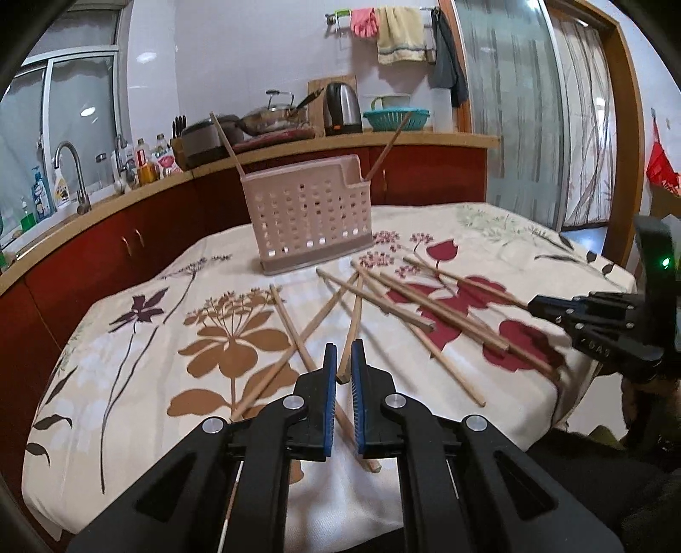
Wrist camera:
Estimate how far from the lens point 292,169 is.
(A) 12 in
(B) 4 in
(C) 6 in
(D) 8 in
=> (A)
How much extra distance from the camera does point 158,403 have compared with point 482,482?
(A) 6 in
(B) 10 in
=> (A)
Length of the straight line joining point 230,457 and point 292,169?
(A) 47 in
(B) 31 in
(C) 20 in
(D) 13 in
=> (D)
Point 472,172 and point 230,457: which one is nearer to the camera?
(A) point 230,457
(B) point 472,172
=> (A)
